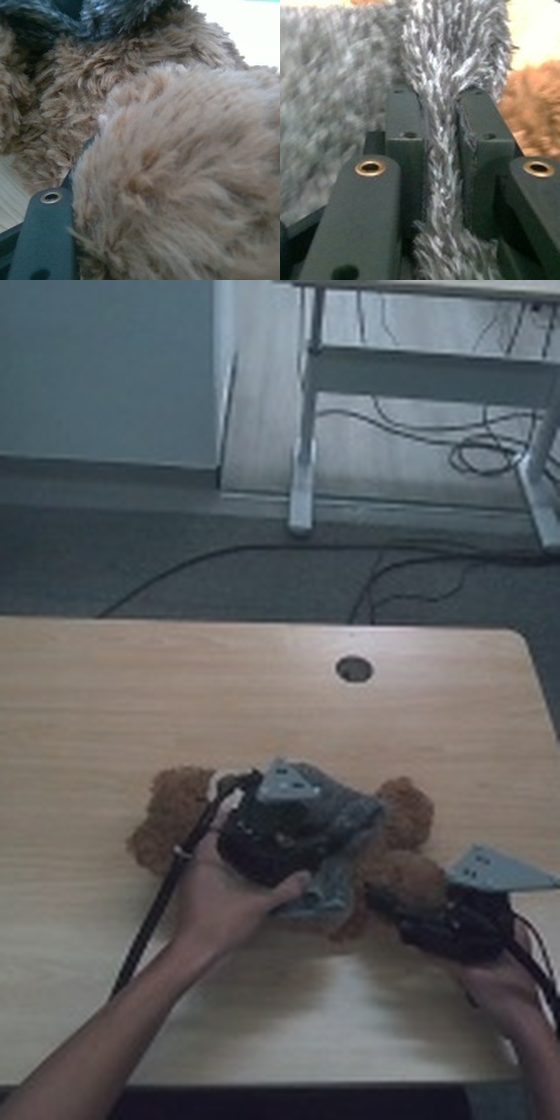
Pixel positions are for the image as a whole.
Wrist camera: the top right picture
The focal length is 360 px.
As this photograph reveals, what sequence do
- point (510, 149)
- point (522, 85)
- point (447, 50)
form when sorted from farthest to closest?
1. point (522, 85)
2. point (447, 50)
3. point (510, 149)

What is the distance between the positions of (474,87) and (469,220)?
0.043 m

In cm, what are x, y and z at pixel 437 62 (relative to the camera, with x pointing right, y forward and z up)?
(0.5, 10.8, 2.3)

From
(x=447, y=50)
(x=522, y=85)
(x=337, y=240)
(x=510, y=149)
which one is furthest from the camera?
(x=522, y=85)

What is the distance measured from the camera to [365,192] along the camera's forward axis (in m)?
0.070

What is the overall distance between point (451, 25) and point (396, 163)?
5.6 cm

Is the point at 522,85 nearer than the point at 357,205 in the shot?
No

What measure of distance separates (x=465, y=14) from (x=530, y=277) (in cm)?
8.1

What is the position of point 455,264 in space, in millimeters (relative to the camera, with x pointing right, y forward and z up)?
(8, 83, -28)

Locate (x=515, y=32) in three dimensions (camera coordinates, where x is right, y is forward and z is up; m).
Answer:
(0.088, 0.331, 0.100)

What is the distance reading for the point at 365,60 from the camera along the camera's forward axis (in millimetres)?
124

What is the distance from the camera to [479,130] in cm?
8.6

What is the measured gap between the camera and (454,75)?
0.109 metres

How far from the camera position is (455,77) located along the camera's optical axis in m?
0.109

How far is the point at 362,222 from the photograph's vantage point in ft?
0.203

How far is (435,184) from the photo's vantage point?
9.2cm

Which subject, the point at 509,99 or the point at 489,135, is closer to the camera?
the point at 489,135

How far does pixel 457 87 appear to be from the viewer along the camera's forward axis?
0.352 ft

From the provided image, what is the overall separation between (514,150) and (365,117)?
0.053 metres

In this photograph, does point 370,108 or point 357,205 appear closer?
point 357,205

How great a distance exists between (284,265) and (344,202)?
0.014 m

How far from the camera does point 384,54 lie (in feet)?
0.407
